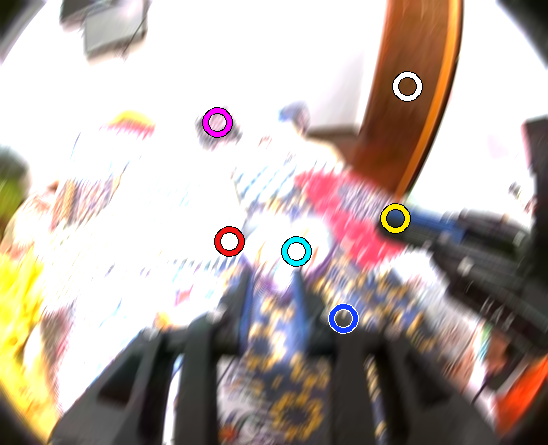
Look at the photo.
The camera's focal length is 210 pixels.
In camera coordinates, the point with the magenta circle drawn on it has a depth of 62.7 centimeters.
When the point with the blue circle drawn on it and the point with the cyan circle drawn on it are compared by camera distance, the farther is the point with the cyan circle drawn on it.
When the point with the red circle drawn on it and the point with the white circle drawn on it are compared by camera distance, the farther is the point with the white circle drawn on it.
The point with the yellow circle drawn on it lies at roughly 12.4 centimeters from the camera.
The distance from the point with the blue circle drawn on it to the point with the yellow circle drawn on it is 8.2 centimeters.
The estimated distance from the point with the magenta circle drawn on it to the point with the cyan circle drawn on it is 58.6 centimeters.
